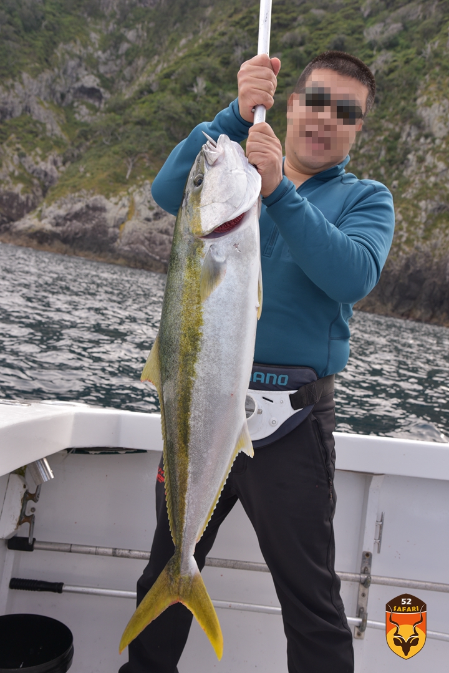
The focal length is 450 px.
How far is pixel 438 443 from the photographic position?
2.57 m

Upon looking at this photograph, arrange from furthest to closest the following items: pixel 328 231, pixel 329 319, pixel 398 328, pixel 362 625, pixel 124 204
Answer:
pixel 124 204 > pixel 398 328 > pixel 362 625 > pixel 329 319 > pixel 328 231

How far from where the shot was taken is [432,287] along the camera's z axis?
53.4 metres

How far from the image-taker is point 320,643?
168 centimetres

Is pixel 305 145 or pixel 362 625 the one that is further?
pixel 362 625

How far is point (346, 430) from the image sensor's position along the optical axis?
9.41 meters

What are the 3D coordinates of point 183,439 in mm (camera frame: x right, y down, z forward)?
(-147, 366, 1609)

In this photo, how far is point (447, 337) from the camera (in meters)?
36.6

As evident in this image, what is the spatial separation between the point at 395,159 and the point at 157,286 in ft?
180

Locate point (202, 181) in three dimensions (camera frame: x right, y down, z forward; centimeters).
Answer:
(-8, -55, 160)

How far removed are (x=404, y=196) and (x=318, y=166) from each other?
73435 mm

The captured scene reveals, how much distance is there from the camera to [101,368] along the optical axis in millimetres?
10953

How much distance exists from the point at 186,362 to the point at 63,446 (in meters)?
1.09

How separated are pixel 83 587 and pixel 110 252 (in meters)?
61.2

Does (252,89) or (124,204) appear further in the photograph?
(124,204)

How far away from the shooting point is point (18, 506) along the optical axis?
2.37 metres

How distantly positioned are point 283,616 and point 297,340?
3.60ft

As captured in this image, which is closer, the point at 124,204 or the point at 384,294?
the point at 384,294

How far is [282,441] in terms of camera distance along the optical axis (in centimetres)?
180

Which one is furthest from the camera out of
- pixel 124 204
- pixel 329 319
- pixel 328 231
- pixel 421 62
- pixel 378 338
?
pixel 421 62

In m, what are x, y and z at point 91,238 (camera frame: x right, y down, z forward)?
(-18.06, -13.35, 61.72)

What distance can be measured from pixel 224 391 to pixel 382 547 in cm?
178

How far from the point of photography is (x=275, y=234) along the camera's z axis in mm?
1980
